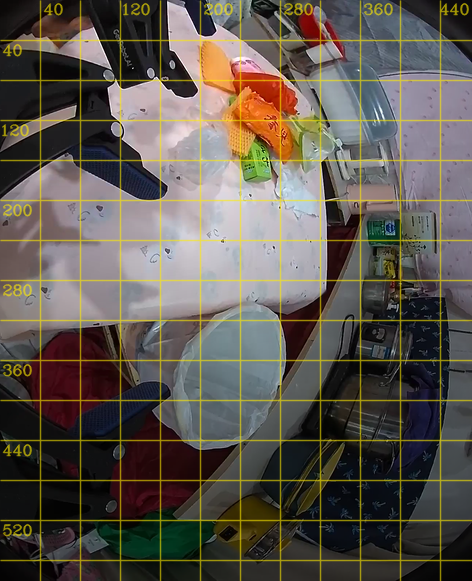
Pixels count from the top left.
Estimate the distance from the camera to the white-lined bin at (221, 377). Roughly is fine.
The camera is 477 mm from the white-lined bin at (221, 377).
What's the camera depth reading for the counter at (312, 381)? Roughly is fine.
I'd estimate 526 mm.
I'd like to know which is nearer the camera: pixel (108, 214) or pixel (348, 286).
Looks like pixel (108, 214).
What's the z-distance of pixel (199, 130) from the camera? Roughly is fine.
Depth: 230 mm.
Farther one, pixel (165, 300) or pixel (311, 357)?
That would be pixel (311, 357).
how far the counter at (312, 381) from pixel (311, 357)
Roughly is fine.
Straight line: 86 mm.
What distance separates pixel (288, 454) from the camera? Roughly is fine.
Approximately 421 mm.
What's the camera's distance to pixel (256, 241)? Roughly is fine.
Depth: 359 mm.
